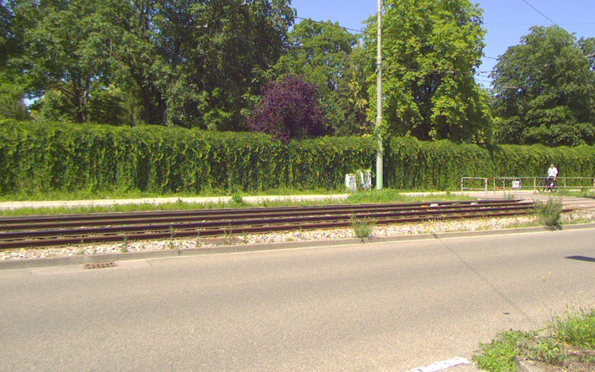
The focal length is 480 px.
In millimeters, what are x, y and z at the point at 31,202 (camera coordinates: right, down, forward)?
(-8705, 516, 15816)

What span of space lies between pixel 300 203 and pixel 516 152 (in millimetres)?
22143

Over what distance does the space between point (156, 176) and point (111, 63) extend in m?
8.43

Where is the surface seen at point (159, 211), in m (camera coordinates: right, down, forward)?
(-4.25, 0.76, 14.82)

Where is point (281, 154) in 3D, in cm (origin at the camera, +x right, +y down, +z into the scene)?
(-80, -152, 2385)

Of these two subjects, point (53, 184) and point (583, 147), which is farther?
point (583, 147)

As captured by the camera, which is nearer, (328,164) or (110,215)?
(110,215)

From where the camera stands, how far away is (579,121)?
135ft

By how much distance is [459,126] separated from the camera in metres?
33.5

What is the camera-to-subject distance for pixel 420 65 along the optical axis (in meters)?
31.0

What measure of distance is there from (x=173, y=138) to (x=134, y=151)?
174 cm

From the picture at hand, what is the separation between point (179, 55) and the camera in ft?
102

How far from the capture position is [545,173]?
29.2 meters

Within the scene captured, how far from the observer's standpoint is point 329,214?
14416mm

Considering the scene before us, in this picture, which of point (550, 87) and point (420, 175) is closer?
point (420, 175)

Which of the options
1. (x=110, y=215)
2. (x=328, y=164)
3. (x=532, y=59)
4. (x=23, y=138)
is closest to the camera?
(x=110, y=215)

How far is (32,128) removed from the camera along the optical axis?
1818 cm

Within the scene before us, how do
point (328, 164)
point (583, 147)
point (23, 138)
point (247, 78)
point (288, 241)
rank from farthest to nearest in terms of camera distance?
1. point (583, 147)
2. point (247, 78)
3. point (328, 164)
4. point (23, 138)
5. point (288, 241)

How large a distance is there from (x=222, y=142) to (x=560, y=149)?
27.4m

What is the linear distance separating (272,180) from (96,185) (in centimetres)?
805

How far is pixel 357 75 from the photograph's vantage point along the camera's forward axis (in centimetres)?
4540

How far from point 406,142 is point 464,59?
8644 mm

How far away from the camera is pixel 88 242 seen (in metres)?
9.07
